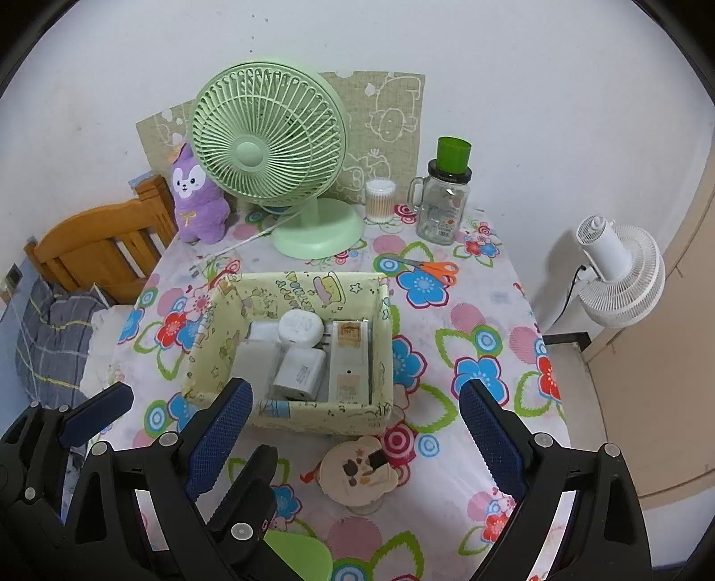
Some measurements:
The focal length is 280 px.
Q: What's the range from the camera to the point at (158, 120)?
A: The point at (158, 120) is at a depth of 36.4 cm.
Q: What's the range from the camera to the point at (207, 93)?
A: The point at (207, 93) is at a depth of 21.7 cm.
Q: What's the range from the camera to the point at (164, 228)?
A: The point at (164, 228) is at a depth of 54.1 cm.
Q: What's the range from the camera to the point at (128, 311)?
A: The point at (128, 311) is at a depth of 49.1 cm.
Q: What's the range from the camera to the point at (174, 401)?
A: The point at (174, 401) is at a depth of 30.5 cm.
